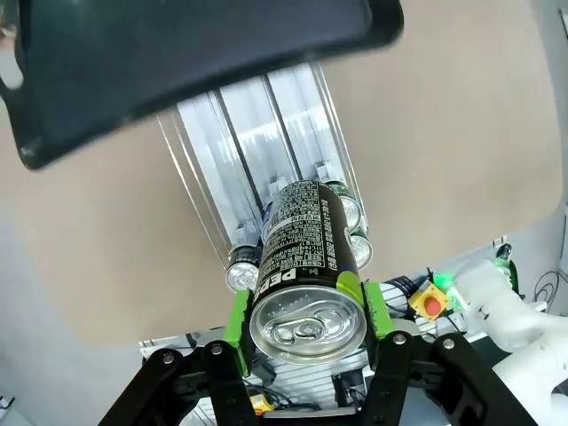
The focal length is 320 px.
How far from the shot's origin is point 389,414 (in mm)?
73

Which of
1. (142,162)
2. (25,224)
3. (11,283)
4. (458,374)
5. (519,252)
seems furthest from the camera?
(11,283)

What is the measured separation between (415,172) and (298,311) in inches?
17.84

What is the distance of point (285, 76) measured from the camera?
449 mm

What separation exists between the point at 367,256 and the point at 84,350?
2261mm

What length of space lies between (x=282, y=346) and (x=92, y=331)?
71.0 centimetres

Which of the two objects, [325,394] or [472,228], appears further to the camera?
[325,394]

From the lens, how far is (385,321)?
0.109 m

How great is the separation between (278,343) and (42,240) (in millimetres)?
672

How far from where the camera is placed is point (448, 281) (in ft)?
2.373

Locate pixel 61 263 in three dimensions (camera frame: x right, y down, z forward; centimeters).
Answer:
(-47.7, 9.9, 57.2)

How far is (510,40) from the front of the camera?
416 mm

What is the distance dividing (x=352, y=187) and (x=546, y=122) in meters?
0.433

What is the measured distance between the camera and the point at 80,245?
0.555 meters

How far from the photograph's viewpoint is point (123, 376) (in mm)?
1887

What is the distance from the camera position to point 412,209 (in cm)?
52.5

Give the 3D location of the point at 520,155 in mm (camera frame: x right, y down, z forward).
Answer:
(450, -117, 487)

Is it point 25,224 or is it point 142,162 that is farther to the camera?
point 25,224

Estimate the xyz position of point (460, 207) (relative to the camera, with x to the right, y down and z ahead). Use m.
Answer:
(0.319, -0.018, 0.522)

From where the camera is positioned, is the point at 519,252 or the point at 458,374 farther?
the point at 519,252

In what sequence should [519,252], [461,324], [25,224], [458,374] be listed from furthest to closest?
[519,252] > [461,324] > [25,224] > [458,374]

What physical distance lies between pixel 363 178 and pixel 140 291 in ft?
1.546

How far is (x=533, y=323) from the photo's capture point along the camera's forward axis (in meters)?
0.466
